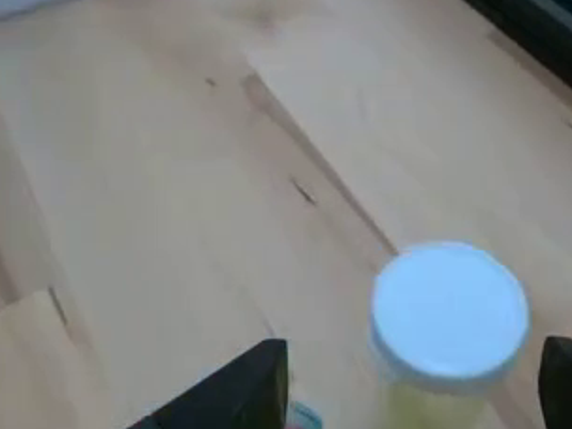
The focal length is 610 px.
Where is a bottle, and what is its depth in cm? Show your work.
Location: (450, 303)
Edges: (375, 359), (514, 359)
Apparent span = 514 - 375 = 139 px
Physical span ≈ 2.2 cm
Depth = focal length * physical span / apparent span = 610 * 2.2 / 139 = 9.7 cm
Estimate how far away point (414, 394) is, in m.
0.103
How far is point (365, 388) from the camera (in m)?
0.157
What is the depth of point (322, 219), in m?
0.188
